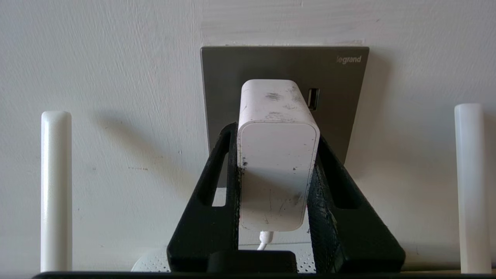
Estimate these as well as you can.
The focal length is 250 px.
If the hand sits mid-frame, which side of it, right or left, has less room to spare because of the dark grey wall socket?
[A] right
[B] left
A
Using the usual image convention with the origin at the top-left corner, which has a smaller row index: the adapter or the dark grey wall socket?
[A] the adapter
[B] the dark grey wall socket
B
If the photo is rotated 90 degrees clockwise, which ends up farther left: the dark grey wall socket or the adapter?
[A] the adapter
[B] the dark grey wall socket
A
